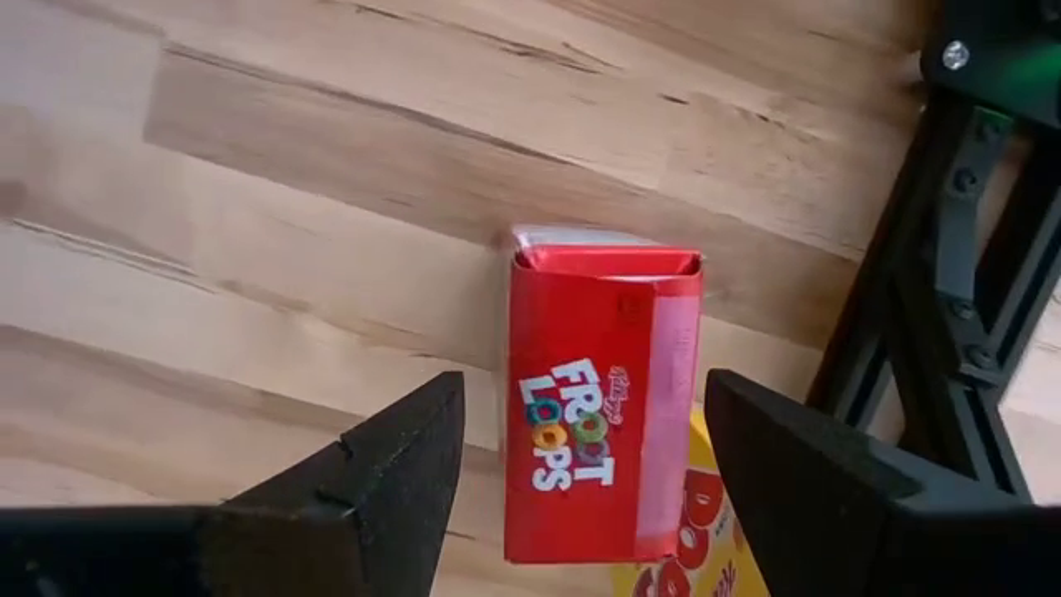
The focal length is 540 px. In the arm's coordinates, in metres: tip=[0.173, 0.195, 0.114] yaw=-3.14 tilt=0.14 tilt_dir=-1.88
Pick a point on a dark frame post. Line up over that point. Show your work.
Dark frame post: at (962, 282)
Spot straight below the gripper: (554, 280)
Gap right in the image ≈ 0.149 m
Gap up in the image ≈ 0.005 m
Image right, in the arm's axes = (cos(yaw), sin(yaw)) = (cos(-3.14), sin(-3.14)) = (-1.000, -0.002)
Image up, in the arm's axes = (-sin(yaw), cos(yaw)) = (0.002, -1.000)
Move = gap right × image right + gap up × image up = 0.149 × (-1.000, -0.002) + 0.005 × (0.002, -1.000) = (-0.149, -0.005) m
Goal = tip + move = (0.173, 0.195) + (-0.149, -0.005) = (0.024, 0.190) m
Distance to move = √((-0.149)² + (-0.005)²) = 0.149 m
Lined up before moving (within 0.02 m)? 0.149 ≥ 0.02, so no
